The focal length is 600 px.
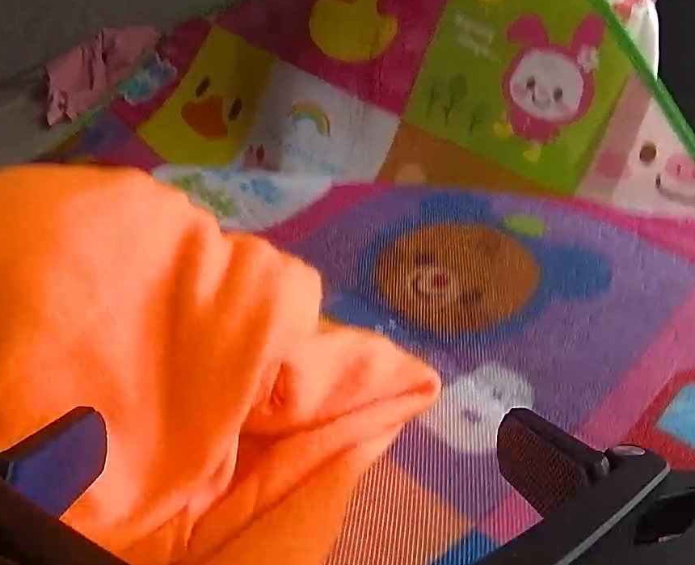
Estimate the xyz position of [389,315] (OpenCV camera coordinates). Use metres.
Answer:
(0.020, 0.015, 0.281)

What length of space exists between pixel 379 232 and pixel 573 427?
0.162 meters

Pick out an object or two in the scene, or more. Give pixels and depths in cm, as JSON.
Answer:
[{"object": "colourful play mat", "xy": [656, 306], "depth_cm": 25.9}]

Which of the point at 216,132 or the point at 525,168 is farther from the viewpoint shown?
the point at 216,132

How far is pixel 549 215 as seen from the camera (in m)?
0.326

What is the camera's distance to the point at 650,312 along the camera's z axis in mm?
257

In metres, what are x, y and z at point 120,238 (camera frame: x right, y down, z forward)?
(-0.069, -0.013, 0.174)

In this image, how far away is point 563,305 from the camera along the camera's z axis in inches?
10.61

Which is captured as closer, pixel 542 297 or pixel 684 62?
pixel 542 297

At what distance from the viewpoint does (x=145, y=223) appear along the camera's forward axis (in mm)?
181

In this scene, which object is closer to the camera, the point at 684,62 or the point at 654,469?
the point at 654,469

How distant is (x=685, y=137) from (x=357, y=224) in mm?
363

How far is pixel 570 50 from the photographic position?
1.645 ft

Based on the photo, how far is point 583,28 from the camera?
19.22 inches

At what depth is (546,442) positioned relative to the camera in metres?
0.109

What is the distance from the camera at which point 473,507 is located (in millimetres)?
191

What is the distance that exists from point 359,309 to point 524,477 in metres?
0.178

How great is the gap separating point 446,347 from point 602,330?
0.236 ft
